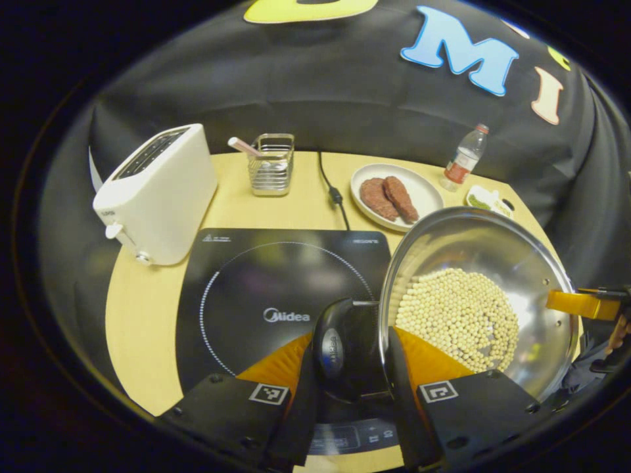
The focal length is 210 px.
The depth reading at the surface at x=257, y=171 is 14.5 in.
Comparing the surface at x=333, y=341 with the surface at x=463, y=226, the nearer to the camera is the surface at x=333, y=341.
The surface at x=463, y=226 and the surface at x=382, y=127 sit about 15.8 in from each other.
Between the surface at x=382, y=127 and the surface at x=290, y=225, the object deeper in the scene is the surface at x=382, y=127.
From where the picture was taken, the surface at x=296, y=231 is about 11.4 in away.
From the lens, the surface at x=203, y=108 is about 14.3 in away.
